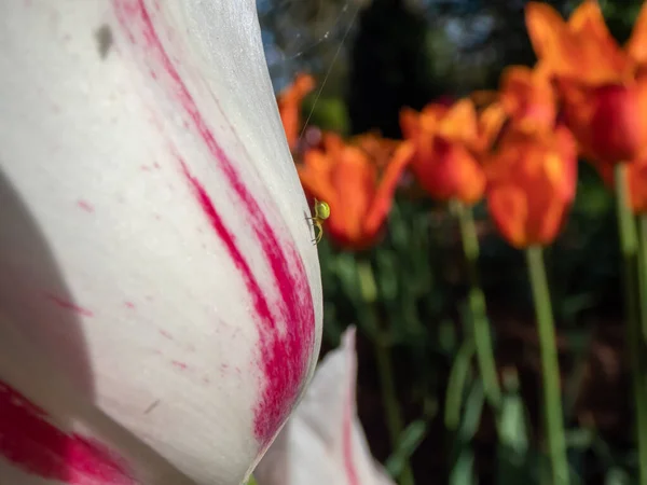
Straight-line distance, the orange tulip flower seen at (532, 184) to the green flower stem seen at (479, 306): 0.120 meters.
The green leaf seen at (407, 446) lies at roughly 0.596 meters from the camera.
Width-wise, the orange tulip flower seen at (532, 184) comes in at 0.045 meters.
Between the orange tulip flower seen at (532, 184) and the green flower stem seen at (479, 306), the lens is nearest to the orange tulip flower.
